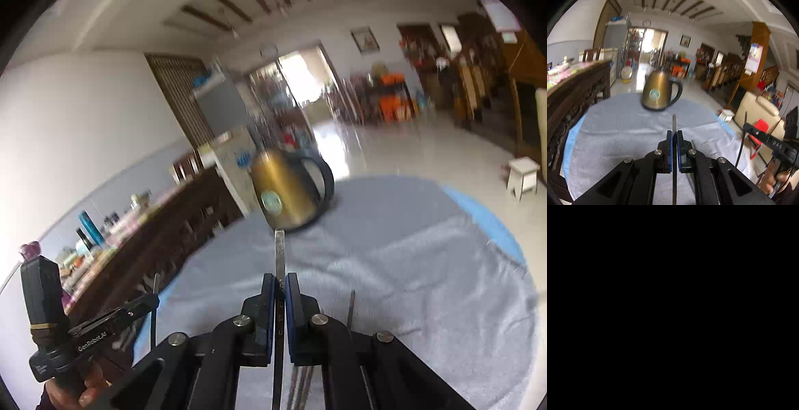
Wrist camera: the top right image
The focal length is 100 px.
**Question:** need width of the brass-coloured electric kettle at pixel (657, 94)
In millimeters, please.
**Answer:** 207 mm

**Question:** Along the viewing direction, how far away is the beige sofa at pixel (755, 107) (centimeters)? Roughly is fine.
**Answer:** 126 cm

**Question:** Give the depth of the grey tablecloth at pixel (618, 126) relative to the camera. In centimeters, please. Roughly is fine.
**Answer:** 36 cm

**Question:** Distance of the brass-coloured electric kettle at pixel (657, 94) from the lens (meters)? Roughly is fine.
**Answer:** 0.47 m

